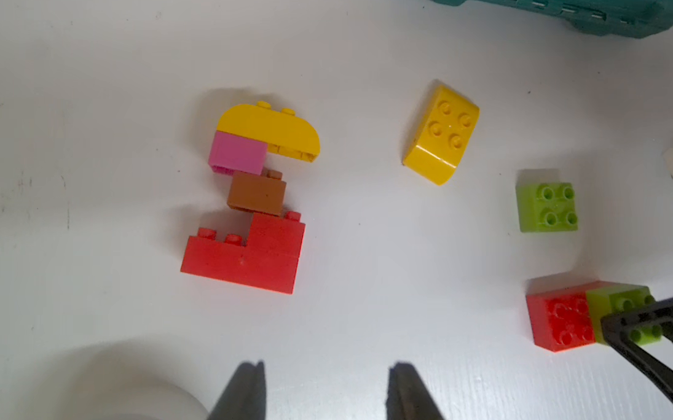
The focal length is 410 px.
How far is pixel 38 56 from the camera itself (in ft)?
0.812

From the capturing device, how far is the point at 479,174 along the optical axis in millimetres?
299

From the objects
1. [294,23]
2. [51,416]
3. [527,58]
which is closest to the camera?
[51,416]

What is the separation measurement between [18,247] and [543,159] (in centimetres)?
35.2

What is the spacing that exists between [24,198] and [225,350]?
14.7cm

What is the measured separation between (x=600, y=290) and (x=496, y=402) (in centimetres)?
9.9

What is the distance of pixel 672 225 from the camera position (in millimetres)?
325

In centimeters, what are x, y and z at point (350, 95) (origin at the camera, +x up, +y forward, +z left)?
(7.7, 28.5, -0.9)

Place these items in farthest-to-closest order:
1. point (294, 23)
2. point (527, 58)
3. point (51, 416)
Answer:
point (527, 58) → point (294, 23) → point (51, 416)

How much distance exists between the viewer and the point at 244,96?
0.888 feet

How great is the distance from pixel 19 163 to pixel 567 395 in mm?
380

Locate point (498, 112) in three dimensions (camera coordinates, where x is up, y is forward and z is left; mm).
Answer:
(70, 305, -121)

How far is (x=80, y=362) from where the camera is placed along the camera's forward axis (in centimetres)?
24.5

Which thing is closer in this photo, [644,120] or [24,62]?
[24,62]

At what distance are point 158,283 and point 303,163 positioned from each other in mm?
113

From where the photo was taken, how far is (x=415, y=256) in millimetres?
286

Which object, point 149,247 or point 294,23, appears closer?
point 149,247

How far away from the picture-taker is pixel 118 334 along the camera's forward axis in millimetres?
249

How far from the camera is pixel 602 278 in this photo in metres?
0.311

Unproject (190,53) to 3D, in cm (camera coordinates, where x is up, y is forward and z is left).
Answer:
(10.0, 26.5, 9.9)

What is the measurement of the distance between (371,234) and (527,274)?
115 millimetres

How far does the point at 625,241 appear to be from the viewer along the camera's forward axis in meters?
0.317

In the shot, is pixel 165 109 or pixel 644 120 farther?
pixel 644 120
